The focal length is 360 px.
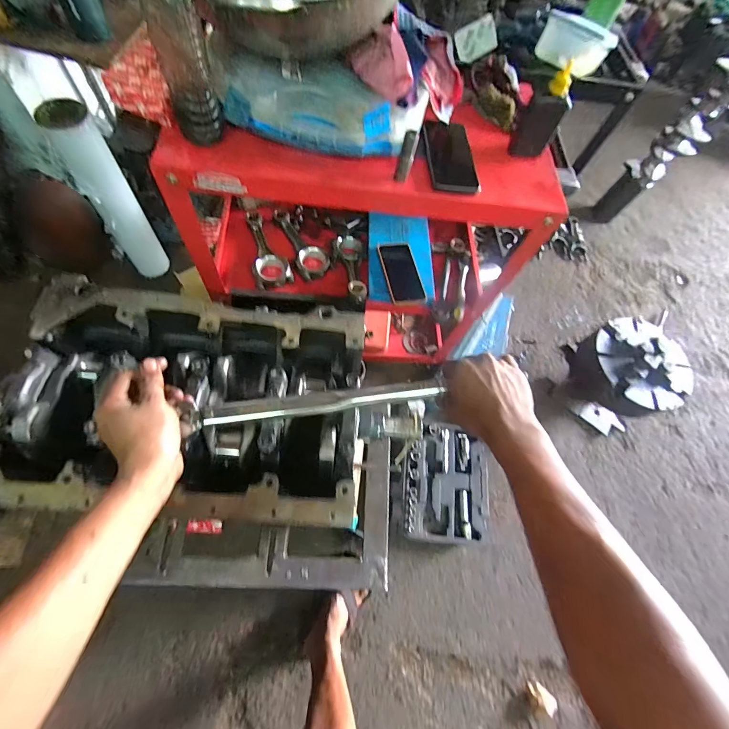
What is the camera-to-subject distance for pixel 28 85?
3.008 feet

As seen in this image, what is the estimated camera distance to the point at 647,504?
3.839 ft

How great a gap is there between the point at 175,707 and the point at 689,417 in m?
1.836

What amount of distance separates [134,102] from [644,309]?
1816 mm

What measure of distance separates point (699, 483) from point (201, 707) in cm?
164.9

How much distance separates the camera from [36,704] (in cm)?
23.0

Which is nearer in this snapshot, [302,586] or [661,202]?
[302,586]

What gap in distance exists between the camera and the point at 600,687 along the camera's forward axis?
221 mm

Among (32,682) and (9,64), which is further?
(9,64)

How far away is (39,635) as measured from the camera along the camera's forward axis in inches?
9.17

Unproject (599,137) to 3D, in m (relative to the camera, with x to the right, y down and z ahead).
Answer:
(0.575, -0.556, 0.870)

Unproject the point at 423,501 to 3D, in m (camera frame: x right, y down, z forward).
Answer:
(0.169, 0.389, 1.009)

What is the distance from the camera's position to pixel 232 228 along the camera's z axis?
2.984 ft

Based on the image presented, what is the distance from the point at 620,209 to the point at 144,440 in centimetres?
203.2

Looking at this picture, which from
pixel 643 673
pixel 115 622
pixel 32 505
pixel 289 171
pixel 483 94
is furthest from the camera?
pixel 115 622

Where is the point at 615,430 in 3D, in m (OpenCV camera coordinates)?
(0.881, 0.232, 1.249)

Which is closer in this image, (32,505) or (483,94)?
(32,505)

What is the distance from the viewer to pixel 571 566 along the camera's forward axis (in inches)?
10.28

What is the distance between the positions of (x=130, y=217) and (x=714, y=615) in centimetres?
210.8

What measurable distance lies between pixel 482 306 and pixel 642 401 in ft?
1.995

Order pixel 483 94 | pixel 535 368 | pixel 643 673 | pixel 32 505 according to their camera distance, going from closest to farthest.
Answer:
pixel 643 673
pixel 32 505
pixel 483 94
pixel 535 368

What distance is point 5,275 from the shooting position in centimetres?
115.7

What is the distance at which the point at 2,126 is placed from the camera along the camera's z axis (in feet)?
3.191
